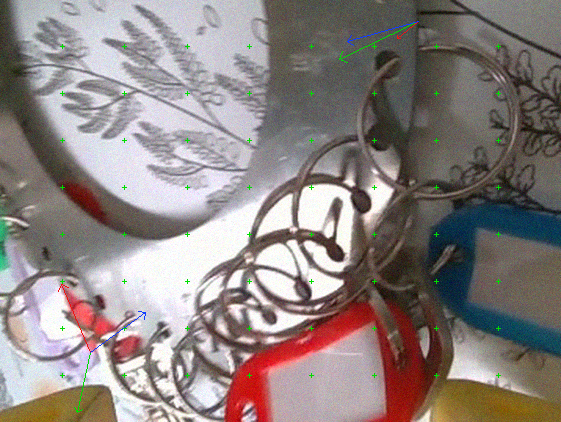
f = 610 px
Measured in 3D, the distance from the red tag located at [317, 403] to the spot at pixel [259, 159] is 46mm.
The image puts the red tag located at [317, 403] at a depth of 107mm.
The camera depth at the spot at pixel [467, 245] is 98mm.
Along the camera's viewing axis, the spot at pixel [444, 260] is 101mm out.
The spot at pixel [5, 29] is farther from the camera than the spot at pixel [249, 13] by 48mm.
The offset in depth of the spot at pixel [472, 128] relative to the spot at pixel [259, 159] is -27mm.
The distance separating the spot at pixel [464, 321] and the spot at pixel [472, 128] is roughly 32mm.
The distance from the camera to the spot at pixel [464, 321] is 102mm.
